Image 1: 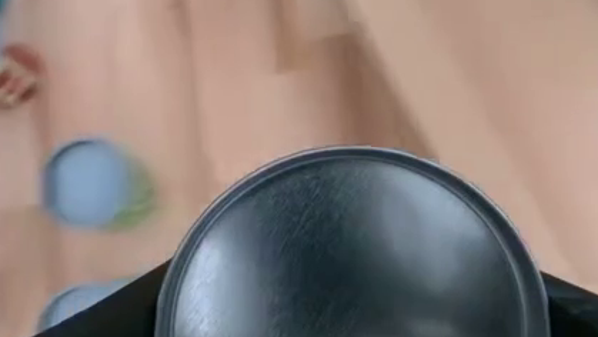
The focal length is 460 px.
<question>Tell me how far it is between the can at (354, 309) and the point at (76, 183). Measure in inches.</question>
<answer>About 11.7 inches.</answer>
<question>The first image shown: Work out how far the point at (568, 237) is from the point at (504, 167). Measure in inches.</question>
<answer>About 1.8 inches.</answer>
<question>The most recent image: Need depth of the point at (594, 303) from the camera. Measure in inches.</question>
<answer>About 3.0 inches.</answer>
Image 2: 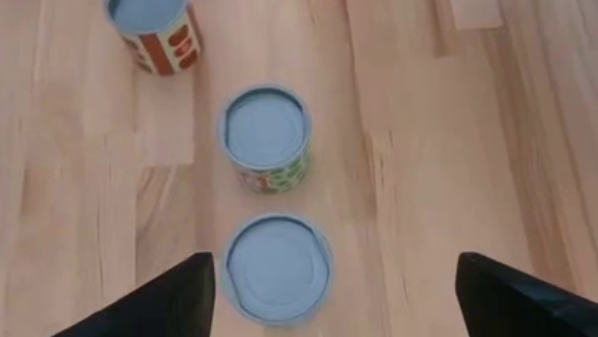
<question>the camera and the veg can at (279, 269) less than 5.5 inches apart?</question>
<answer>No.</answer>
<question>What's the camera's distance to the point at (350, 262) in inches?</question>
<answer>About 13.6 inches.</answer>
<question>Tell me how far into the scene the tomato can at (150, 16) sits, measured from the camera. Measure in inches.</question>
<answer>About 14.1 inches.</answer>
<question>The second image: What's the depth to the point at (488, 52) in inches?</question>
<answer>About 15.9 inches.</answer>
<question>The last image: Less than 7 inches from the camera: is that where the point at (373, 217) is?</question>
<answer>No.</answer>
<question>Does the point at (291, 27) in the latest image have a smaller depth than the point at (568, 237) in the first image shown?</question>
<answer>No.</answer>
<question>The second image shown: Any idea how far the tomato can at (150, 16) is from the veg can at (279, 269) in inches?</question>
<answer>About 8.8 inches.</answer>
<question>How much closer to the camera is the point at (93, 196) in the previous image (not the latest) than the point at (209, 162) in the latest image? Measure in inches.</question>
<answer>2.0 inches.</answer>
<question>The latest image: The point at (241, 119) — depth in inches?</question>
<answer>About 12.9 inches.</answer>
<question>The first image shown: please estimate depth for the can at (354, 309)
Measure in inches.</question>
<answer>About 3.2 inches.</answer>
